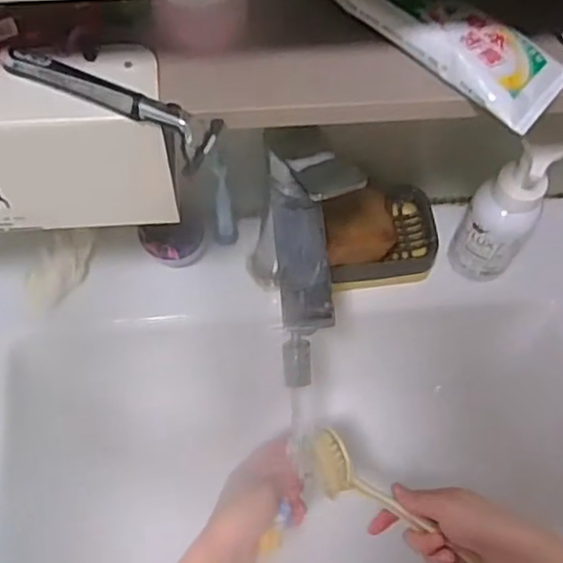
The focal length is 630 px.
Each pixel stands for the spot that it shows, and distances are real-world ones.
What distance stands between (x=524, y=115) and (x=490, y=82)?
0.083 feet

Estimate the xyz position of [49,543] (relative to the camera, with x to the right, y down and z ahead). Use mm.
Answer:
(-226, 258, 570)

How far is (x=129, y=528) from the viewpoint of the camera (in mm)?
619

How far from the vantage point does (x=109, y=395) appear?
63.7cm

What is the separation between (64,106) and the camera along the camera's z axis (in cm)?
39.2

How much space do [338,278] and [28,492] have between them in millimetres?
362

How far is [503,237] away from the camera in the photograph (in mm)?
583

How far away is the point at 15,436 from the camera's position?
574 mm

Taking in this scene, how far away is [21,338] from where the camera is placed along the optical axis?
1.964 feet

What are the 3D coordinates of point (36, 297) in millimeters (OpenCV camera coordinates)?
(-233, 24, 607)

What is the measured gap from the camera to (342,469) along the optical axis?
50.8cm

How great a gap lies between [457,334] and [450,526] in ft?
0.96

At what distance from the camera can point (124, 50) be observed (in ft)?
1.27

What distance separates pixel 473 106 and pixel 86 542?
0.51 metres

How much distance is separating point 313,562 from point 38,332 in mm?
343

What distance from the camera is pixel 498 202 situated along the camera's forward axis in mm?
571

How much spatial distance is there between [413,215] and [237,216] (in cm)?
17.7

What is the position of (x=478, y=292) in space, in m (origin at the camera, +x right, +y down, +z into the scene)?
(0.220, 0.022, 0.718)
